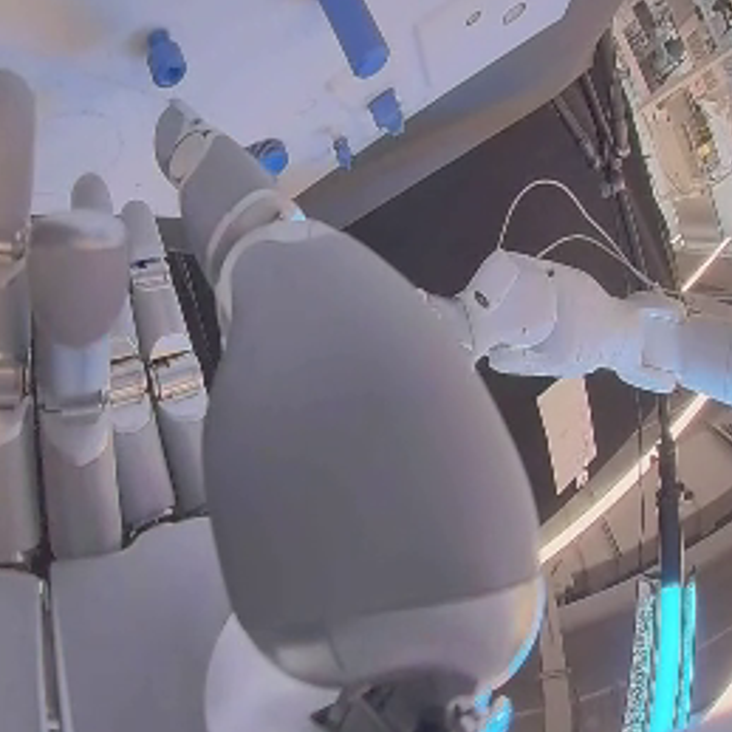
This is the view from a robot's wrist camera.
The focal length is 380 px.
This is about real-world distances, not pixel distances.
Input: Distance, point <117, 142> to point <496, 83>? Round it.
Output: 44 cm
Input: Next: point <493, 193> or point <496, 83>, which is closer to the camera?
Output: point <496, 83>
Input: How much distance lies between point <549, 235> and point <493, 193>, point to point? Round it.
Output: 15 cm
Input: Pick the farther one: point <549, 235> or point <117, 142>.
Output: point <549, 235>
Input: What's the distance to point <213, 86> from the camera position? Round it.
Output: 17 cm
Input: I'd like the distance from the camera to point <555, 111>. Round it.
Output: 72 cm
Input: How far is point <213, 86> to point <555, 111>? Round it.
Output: 80 cm
